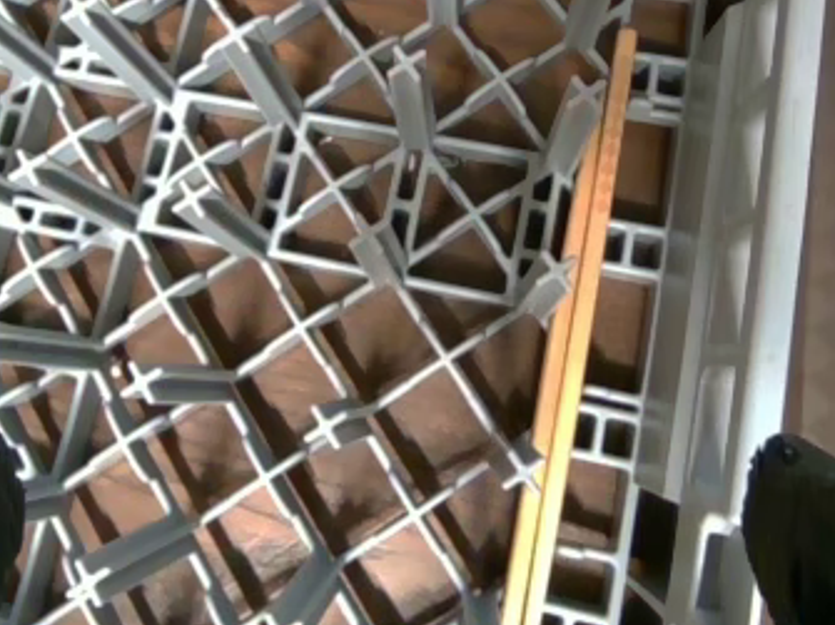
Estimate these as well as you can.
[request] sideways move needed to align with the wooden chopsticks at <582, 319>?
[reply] right: 7.3 cm
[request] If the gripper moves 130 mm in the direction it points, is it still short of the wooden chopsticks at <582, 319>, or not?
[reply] yes
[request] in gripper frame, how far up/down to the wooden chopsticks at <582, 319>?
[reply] down: 9.1 cm
